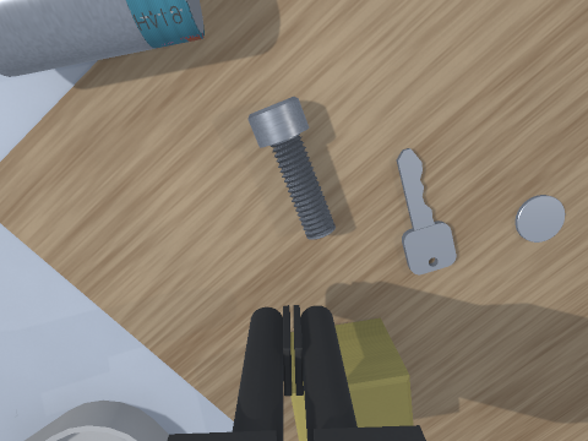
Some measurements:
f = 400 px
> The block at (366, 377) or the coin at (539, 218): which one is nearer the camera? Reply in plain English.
The block is nearer the lens.
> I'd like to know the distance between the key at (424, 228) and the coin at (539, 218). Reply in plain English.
My estimate is 1.9 inches.
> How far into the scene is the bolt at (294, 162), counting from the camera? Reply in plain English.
Approximately 5.4 inches.
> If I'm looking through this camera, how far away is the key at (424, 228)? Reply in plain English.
I'd say 6.2 inches.
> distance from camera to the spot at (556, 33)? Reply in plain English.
I'd estimate 5.6 inches.
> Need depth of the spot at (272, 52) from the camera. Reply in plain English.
Around 5.5 inches.
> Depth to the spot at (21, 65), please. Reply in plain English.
Approximately 4.6 inches.
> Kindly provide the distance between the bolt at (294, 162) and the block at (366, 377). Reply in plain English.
3.0 inches
